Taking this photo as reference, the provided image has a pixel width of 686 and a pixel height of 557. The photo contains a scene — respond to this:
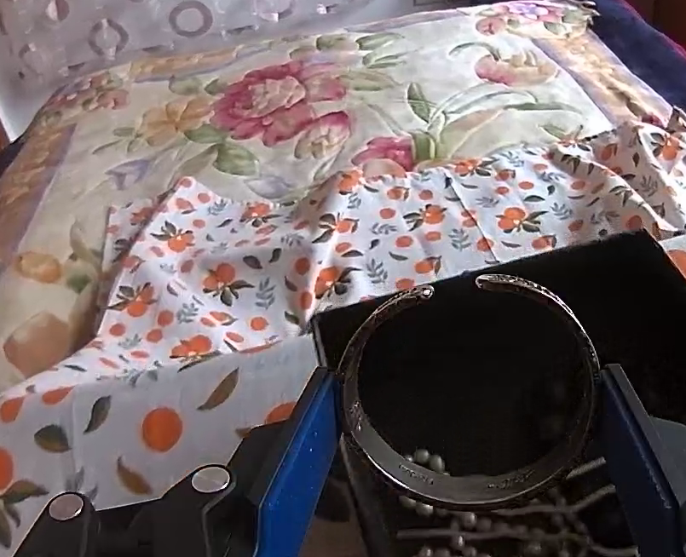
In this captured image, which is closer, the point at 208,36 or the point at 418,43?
the point at 418,43

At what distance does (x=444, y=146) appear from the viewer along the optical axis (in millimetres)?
773

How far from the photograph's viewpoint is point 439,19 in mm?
1104

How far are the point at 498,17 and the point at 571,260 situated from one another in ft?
3.660

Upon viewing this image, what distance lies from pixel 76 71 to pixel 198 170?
4.461ft

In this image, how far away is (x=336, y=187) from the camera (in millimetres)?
682

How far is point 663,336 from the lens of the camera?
164mm

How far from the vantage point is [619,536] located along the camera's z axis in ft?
0.458

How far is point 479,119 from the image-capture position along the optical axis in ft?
2.645

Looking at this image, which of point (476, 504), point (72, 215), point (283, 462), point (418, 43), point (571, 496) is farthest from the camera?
point (418, 43)

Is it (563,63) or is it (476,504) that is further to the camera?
(563,63)

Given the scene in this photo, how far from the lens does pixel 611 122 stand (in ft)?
2.494

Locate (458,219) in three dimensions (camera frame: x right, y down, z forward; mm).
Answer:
(147, -76, 656)

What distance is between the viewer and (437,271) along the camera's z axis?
601 mm

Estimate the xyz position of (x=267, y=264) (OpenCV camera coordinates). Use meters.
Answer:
(-0.093, -0.016, 0.636)

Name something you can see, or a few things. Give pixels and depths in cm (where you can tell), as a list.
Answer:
- black jewelry box (684, 312): 15.2 cm
- engraved silver cuff bracelet (471, 389)

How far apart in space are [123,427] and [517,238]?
0.507 meters

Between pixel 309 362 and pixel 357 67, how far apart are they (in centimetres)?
88.5
